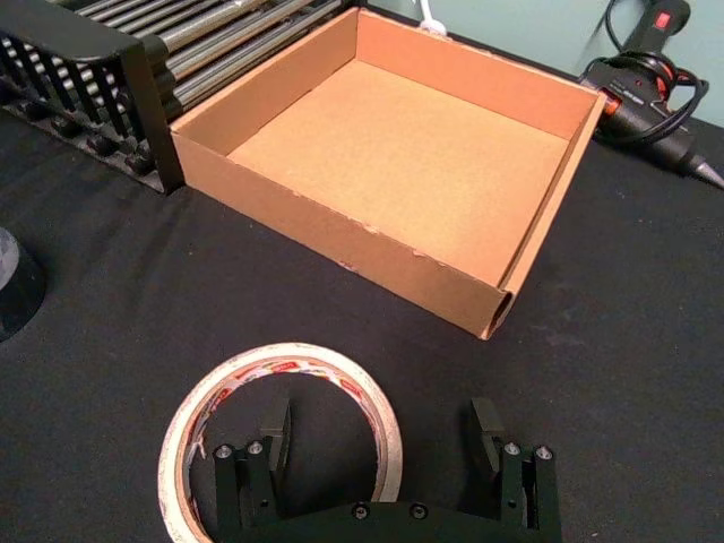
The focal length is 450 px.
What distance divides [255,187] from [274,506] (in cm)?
15.4

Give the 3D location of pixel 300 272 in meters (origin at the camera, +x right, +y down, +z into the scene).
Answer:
(-0.034, -0.003, 0.236)

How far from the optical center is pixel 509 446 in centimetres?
15.5

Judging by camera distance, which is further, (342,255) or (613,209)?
(613,209)

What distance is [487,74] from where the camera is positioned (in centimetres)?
32.6

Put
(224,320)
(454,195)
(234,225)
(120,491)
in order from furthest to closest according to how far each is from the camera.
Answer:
1. (454,195)
2. (234,225)
3. (224,320)
4. (120,491)

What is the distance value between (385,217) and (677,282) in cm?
17.1

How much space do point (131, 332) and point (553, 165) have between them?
279 mm

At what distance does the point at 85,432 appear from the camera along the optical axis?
17.9cm

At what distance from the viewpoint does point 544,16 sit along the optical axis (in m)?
0.379

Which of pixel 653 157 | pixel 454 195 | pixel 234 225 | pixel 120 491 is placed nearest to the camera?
pixel 120 491

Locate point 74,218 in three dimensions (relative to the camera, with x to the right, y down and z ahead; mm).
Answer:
(-162, -33, 247)

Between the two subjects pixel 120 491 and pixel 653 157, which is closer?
pixel 120 491

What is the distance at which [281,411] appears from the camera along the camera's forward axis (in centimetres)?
17.1

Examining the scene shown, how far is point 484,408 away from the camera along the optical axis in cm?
17.4

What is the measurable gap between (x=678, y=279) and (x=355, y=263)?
18.5cm

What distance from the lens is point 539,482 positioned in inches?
5.74

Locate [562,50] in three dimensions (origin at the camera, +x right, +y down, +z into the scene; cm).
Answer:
(17.4, -20.1, 38.8)

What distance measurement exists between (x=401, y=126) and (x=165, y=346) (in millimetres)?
217

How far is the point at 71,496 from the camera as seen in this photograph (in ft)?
0.542

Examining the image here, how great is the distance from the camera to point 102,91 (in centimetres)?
23.2

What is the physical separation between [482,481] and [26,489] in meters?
0.175

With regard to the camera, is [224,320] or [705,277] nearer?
[224,320]
